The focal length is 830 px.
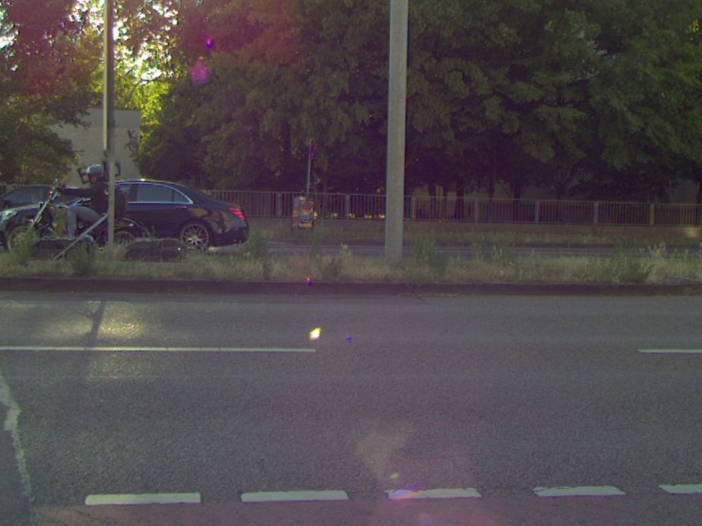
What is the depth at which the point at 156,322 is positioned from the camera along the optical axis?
7856 mm

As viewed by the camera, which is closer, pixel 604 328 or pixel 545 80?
pixel 604 328

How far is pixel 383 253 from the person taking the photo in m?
11.9

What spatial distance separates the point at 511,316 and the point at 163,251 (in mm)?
4675

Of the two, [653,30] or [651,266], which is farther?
[653,30]

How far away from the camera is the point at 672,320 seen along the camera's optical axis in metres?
9.37

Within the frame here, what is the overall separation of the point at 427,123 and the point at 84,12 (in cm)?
4886

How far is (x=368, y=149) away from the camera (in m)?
29.3

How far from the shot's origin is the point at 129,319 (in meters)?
7.96

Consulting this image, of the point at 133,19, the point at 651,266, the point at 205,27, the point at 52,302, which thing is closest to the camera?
the point at 52,302

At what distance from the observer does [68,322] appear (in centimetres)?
767

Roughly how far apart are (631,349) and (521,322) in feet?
4.34

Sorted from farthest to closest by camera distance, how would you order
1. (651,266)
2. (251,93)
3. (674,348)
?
1. (251,93)
2. (651,266)
3. (674,348)

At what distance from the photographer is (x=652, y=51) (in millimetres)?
28553

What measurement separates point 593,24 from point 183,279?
21.6 metres

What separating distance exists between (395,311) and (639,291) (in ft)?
13.5

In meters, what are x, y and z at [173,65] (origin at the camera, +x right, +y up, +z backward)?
(-10.51, 11.22, -47.68)

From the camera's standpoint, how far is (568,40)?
27.5 m

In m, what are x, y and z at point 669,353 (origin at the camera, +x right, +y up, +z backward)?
(2.74, -0.73, -7.64)

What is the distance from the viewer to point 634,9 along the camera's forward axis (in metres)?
30.5

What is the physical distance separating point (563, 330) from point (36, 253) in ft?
21.1

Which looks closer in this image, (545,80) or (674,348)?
(674,348)

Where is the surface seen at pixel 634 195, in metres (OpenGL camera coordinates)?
(12.43, 2.96, -38.03)
